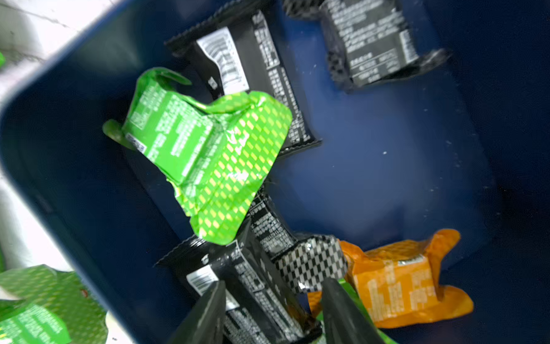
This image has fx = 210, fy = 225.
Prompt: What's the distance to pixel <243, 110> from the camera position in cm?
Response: approximately 9.5 cm

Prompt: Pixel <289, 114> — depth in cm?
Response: approximately 10.2 cm

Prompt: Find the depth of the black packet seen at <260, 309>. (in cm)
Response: approximately 10.2 cm

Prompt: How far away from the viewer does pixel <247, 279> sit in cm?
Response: approximately 9.8 cm

